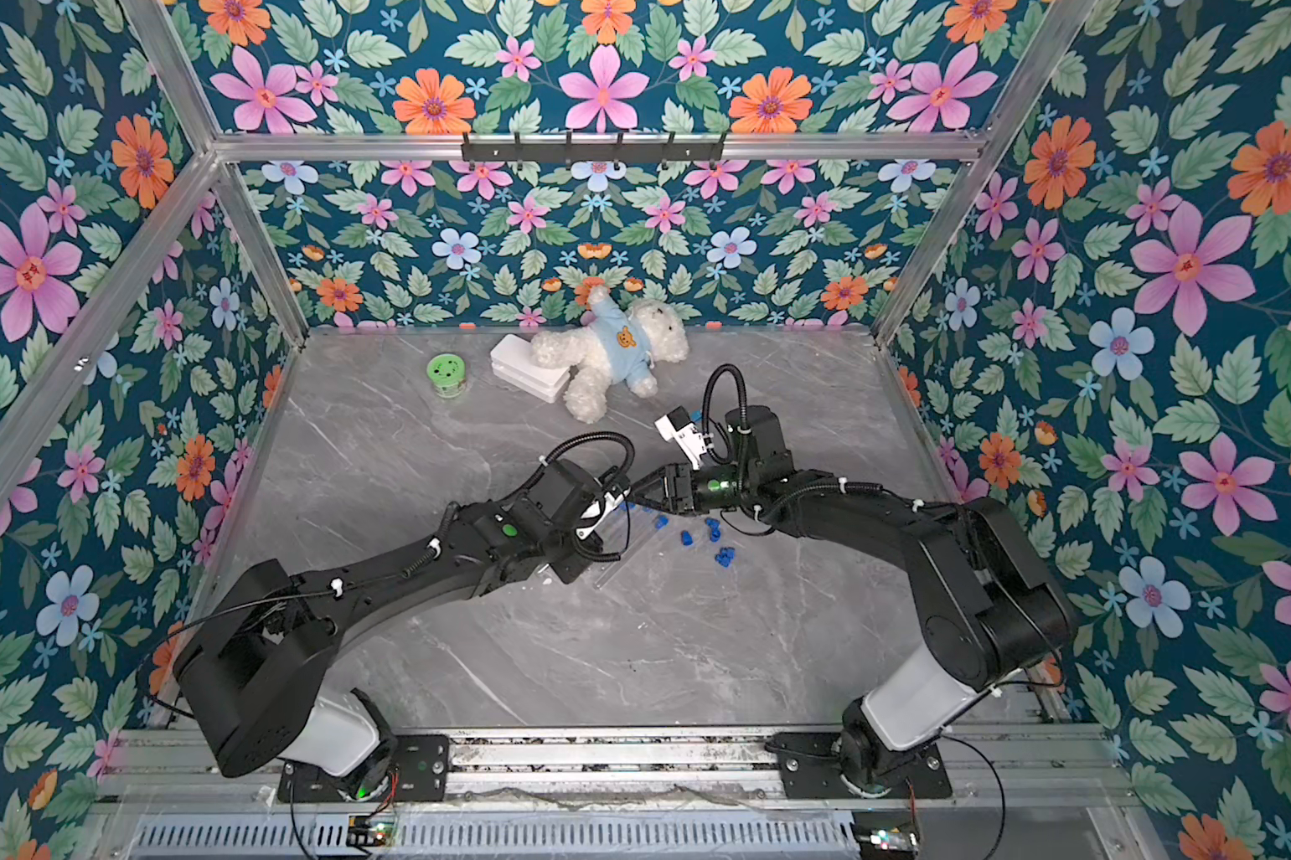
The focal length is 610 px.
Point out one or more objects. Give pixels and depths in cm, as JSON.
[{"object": "aluminium base rail", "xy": [146, 766], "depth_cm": 76.9}, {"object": "white box", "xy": [514, 362], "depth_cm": 111.7}, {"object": "green lidded small jar", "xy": [446, 371], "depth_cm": 110.5}, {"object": "white teddy bear blue hoodie", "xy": [614, 345], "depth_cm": 109.3}]
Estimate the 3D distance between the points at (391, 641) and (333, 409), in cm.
44.0
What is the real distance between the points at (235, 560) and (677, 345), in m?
0.820
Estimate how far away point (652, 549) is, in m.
0.936
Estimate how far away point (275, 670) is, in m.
0.424
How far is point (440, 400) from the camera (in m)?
1.119
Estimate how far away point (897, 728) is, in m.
0.620
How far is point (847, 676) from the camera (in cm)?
82.2
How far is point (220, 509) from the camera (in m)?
1.021
